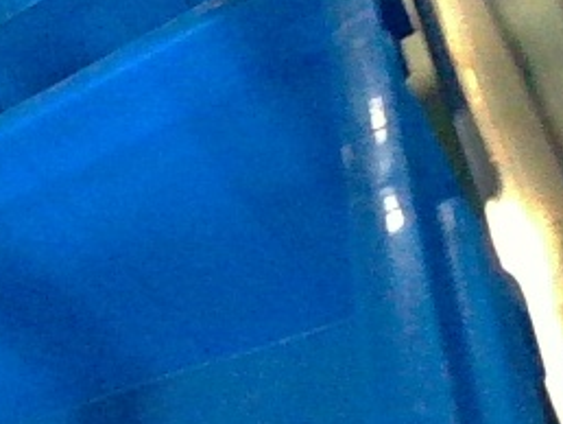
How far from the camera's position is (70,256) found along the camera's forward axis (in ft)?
1.215

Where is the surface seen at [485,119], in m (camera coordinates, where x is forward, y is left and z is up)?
(0.460, -0.100, 0.046)

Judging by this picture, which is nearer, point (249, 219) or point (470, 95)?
point (249, 219)

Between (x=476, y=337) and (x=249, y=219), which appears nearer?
(x=476, y=337)

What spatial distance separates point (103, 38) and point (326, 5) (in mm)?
250

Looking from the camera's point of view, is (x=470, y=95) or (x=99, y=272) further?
(x=470, y=95)

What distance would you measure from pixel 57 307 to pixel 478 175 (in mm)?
208

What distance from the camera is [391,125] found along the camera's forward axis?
8.60 inches

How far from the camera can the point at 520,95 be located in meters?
0.466

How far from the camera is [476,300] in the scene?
7.58 inches

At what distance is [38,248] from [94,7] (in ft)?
0.551

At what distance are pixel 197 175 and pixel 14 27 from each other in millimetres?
199

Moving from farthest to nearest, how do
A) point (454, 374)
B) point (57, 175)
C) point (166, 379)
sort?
point (166, 379), point (57, 175), point (454, 374)

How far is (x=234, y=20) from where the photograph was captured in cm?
30.1

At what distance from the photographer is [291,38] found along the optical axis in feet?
0.993

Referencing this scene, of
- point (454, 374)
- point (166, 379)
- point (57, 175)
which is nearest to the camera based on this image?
point (454, 374)

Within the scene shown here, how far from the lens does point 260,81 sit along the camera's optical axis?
314mm

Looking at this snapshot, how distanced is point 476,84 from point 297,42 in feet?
0.670

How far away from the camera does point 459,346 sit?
182 millimetres

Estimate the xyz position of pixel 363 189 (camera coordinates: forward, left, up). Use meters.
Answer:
(0.207, -0.018, 0.005)

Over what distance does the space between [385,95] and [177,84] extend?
108 mm

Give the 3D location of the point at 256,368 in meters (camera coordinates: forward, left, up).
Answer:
(0.406, 0.012, -0.073)

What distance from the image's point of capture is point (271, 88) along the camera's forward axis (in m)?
0.315
